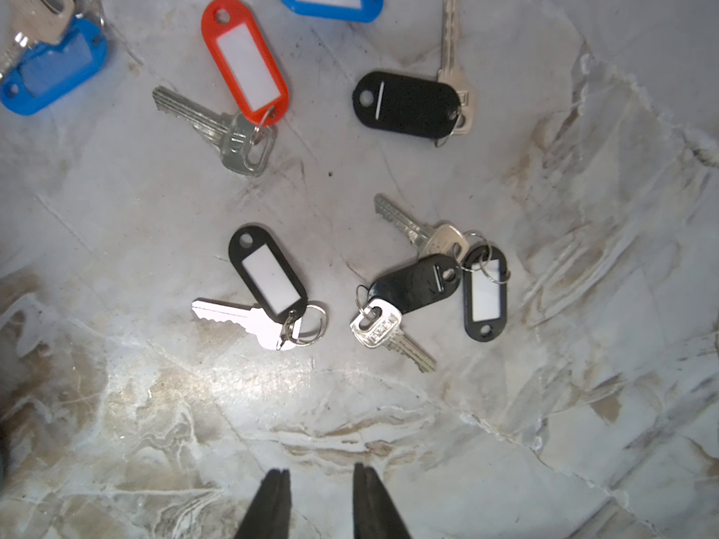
<question>From the camera's perspective on the wrist, up or down to point at the blue-tagged key at (51, 70)?</question>
<answer>up</answer>
<question>vertical offset, wrist-cam image, gripper line to the black-tagged key at (403, 104)
No need to be exact.</question>
<answer>up 88 millimetres</answer>
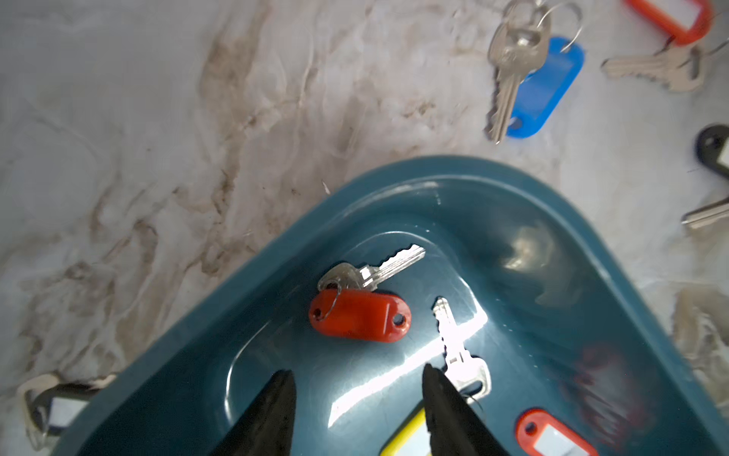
<question>From the camera's perspective on the wrist, up or down to point at the silver key at (345, 276)?</question>
<answer>up</answer>
<question>vertical offset, wrist-cam image, gripper line to the blue tag at (545, 86)
No need to be exact.</question>
<answer>up 93 millimetres</answer>
